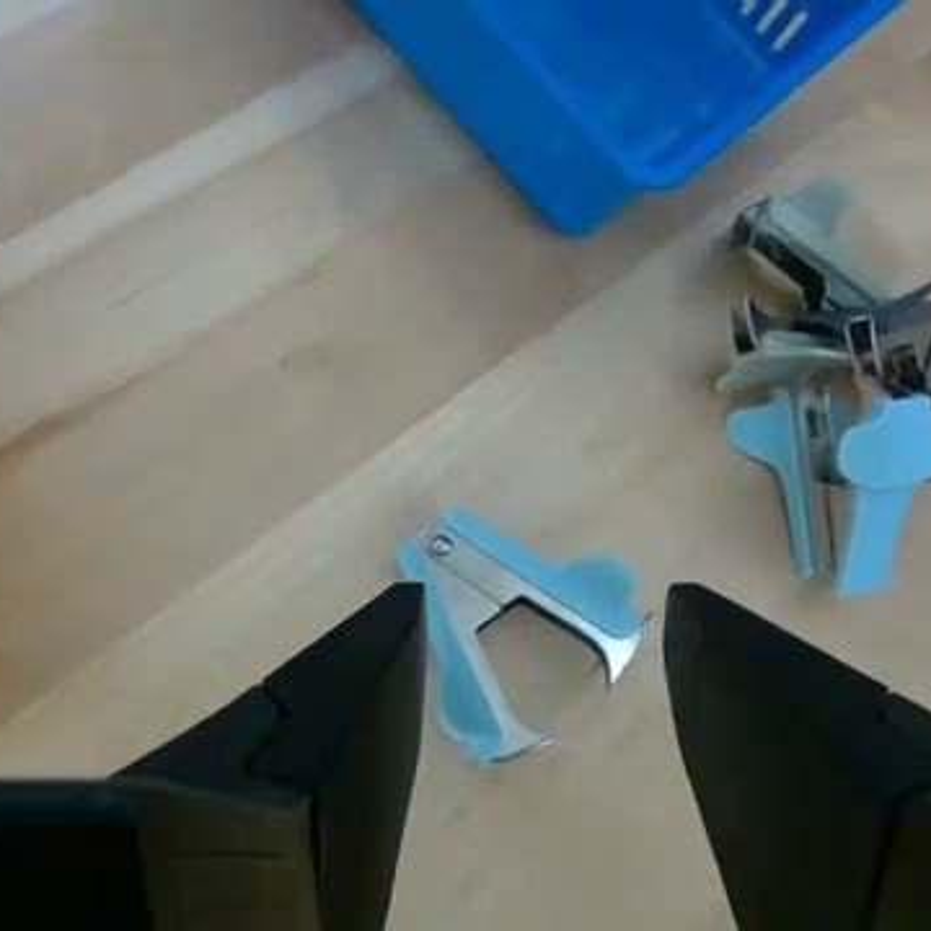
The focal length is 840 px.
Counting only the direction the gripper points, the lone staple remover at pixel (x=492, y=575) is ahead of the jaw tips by 7cm.
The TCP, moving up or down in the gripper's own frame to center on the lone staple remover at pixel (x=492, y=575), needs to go 3cm down.
